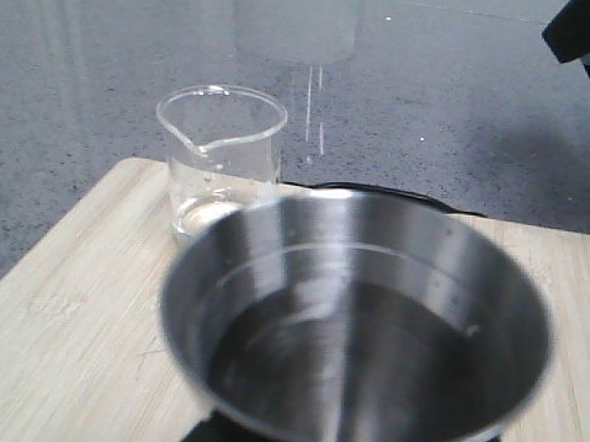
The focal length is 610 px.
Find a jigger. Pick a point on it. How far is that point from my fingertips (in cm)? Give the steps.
Where the fingertips would meet: at (339, 428), depth ~ 11.6 cm
Jigger: at (367, 339), depth ~ 10.6 cm
Ahead = object depth - fingertip depth = 10.6 - 11.6 = -1.0 cm
Right of the fingertips ~ 0.5 cm
Down from the fingertips ~ -1.9 cm
Distance = sqrt(ahead**2 + right**2 + down**2) = sqrt((-1.0)**2 + 0.5**2 + (-1.9)**2) = 2.2 cm
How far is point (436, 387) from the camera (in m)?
0.102
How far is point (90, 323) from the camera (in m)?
0.222
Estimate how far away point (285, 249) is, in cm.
9.9
